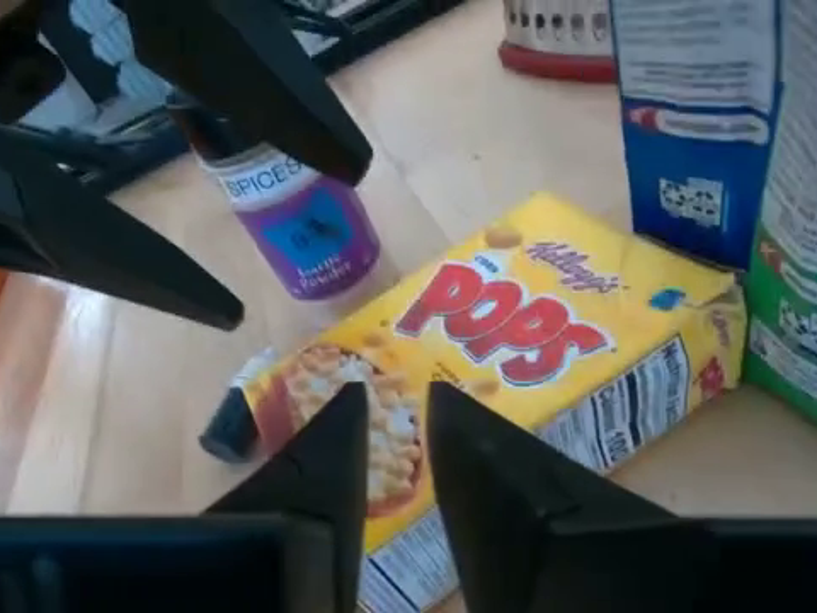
Question: to get to the purple-labelled bottle near 298,210, which way does the gripper go and how far on each axis
Answer in mm.
Answer: Left: 26 mm, up: 19 mm, forward: 102 mm

Question: Looking down the gripper's axis, how far ahead of the tips is the yellow cereal box near 579,326, in mm?
Answer: 36 mm

Question: Operator question: how far should I jog the arm left/right and up/down to center on the yellow cereal box near 579,326, in mm?
Answer: Right: 51 mm, up: 1 mm

